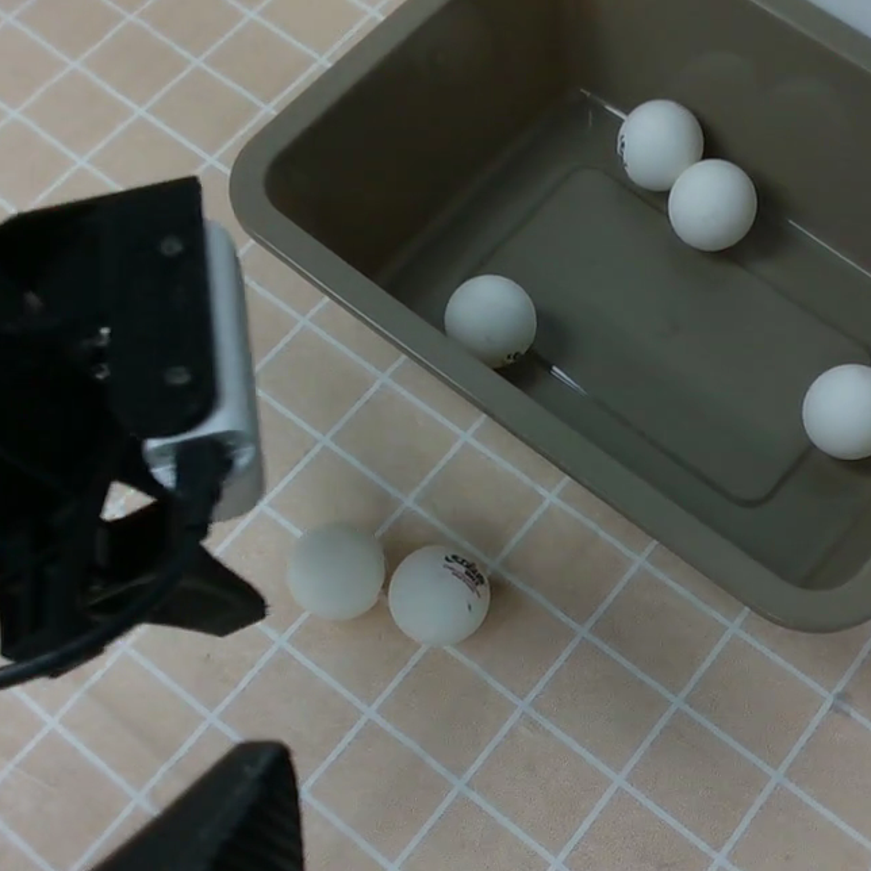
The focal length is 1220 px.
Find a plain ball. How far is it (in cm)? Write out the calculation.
Pixel: (714, 198)
Edges: (712, 160), (712, 250)
Apparent span = 250 − 160 = 90 px
Physical span ≈ 4.0 cm
Depth = focal length × physical span / apparent span = 1220 × 4.0 / 90 = 54.2 cm
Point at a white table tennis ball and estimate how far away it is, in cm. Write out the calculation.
Pixel: (437, 594)
Edges: (394, 575), (484, 620)
Apparent span = √((484 − 394)² + (620 − 575)²) = 101 px
Physical span ≈ 3.9 cm
Depth = focal length × physical span / apparent span = 1220 × 3.9 / 101 = 47.1 cm
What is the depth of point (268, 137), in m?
0.494
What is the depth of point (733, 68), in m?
0.551
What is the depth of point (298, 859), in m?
0.114
